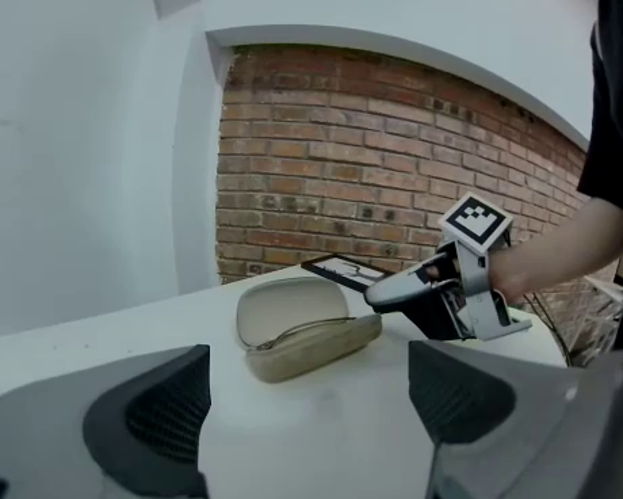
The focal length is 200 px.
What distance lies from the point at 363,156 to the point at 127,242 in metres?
0.728

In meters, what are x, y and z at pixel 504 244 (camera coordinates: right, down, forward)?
(0.217, -0.005, 0.179)

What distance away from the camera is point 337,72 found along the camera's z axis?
1.766 ft

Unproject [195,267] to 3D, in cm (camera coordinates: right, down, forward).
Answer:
(-36.7, 5.8, 59.9)

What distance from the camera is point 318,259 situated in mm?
561

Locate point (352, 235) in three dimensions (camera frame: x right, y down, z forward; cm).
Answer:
(13.7, -4.7, 66.7)

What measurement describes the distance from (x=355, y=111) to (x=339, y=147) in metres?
0.131

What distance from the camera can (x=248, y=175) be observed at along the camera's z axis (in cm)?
62.7

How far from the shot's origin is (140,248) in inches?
18.19

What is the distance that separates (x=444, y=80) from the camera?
0.525 meters

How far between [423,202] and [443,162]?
0.540ft

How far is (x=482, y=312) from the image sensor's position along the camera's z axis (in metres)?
0.169

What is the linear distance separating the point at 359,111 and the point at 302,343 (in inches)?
26.60

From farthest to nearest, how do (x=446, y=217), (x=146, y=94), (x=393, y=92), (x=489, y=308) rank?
(x=393, y=92) > (x=146, y=94) > (x=446, y=217) > (x=489, y=308)

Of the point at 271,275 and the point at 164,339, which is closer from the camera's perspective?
the point at 164,339

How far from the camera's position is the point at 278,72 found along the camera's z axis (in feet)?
1.773

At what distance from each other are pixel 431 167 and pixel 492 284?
58.0 cm

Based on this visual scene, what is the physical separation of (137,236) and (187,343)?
409 millimetres

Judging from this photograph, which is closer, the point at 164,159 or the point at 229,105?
the point at 164,159

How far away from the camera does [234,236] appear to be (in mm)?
678

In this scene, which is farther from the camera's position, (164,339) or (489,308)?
(164,339)

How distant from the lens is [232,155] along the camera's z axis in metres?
0.611

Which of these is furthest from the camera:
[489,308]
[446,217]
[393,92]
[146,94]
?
[393,92]
